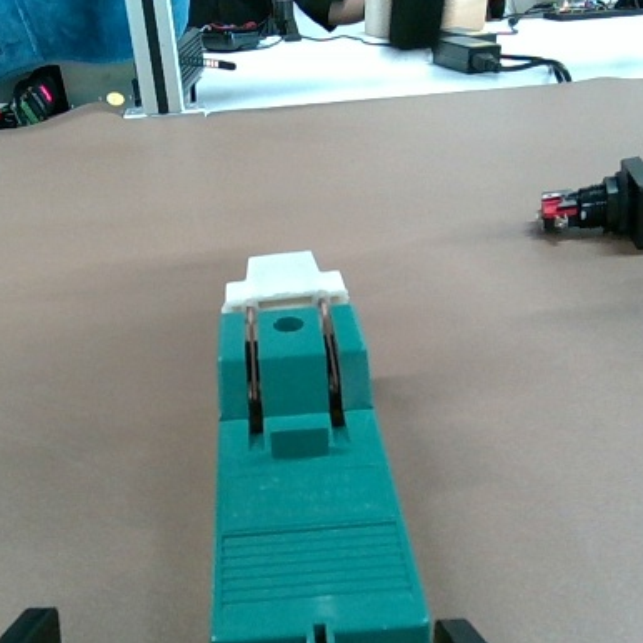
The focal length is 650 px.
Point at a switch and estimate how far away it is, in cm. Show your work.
Location: (312, 495)
Opposite edges: (215, 488), (391, 479)
Span in pixels = √((391 − 215)² + (488 − 479)²) = 176 px
Actual span ≈ 4.2 cm
Depth = focal length × actual span ÷ span in pixels = 650 × 4.2 ÷ 176 = 15.5 cm
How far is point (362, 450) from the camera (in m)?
0.164
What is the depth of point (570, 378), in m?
0.238
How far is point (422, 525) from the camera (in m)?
0.184
